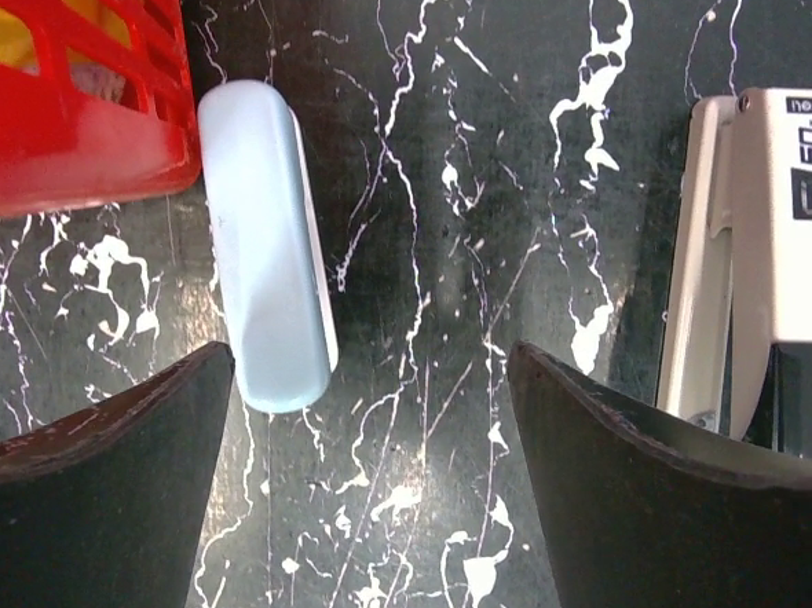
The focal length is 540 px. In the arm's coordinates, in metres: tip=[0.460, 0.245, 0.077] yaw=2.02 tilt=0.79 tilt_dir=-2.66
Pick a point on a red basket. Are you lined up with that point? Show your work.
Red basket: pixel (28, 143)
Spot straight below the gripper: (377, 324)
Gap right in the image ≈ -0.048 m
Gap up in the image ≈ 0.046 m
Image right, in the arm's axes = (cos(yaw), sin(yaw)) = (cos(2.02), sin(2.02)) = (-0.434, 0.901)
Image up, in the arm's axes = (-sin(yaw), cos(yaw)) = (-0.901, -0.434)
Move = gap right · image right + gap up · image up = -0.048 · (-0.434, 0.901) + 0.046 · (-0.901, -0.434) = (-0.021, -0.063) m
Goal = tip + move = (0.460, 0.245) + (-0.021, -0.063) = (0.439, 0.182) m
Distance to move = √((-0.021)² + (-0.063)²) = 0.066 m
Lined up (within 0.02 m)? 0.066 ≥ 0.02, so no
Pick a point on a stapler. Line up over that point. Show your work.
Stapler: pixel (739, 295)
Spot straight below the gripper: (377, 324)
Gap right in the image ≈ 0.122 m
Gap up in the image ≈ 0.013 m
Image right, in the arm's axes = (cos(yaw), sin(yaw)) = (cos(2.02), sin(2.02)) = (-0.434, 0.901)
Image up, in the arm's axes = (-sin(yaw), cos(yaw)) = (-0.901, -0.434)
Move = gap right · image right + gap up · image up = 0.122 · (-0.434, 0.901) + 0.013 · (-0.901, -0.434) = (-0.065, 0.104) m
Goal = tip + move = (0.460, 0.245) + (-0.065, 0.104) = (0.395, 0.349) m
Distance to move = √((-0.065)² + 0.104²) = 0.123 m
Lined up already (within 0.02 m)? 0.123 ≥ 0.02, so no
